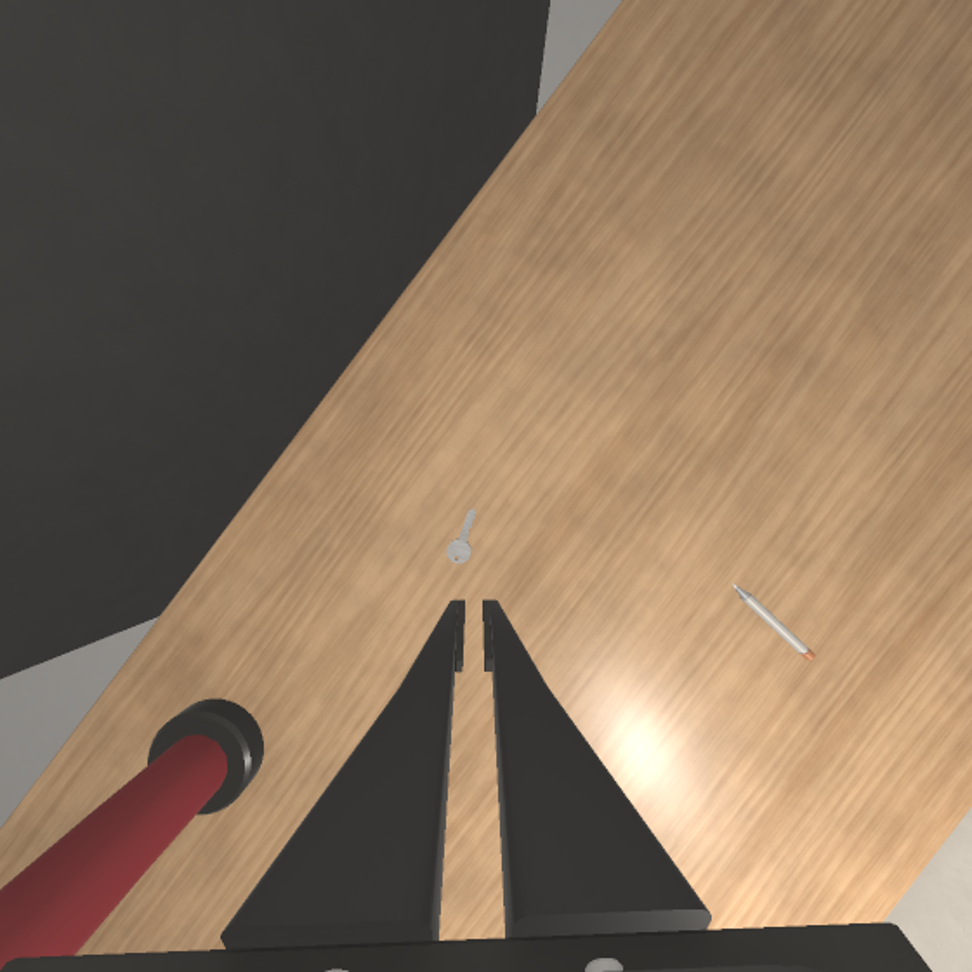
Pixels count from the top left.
Q1. How far is the key at pixel <462, 544> laterally from where the fingertips are (mm)? Use a full sentence.
A1. Taken left-right from the claw, the key at pixel <462, 544> is located 12 mm left.

Q2. pointing at the pen at pixel <774, 623>: required horizontal and vertical move
[mm] Use a full sentence.
A2. Lining the jaws up with the pen at pixel <774, 623> requires a translation of 261 mm right and 125 mm down.

Q3. Check whether point <578, 700> lies right of the TCP. Yes or no?
A3. Yes

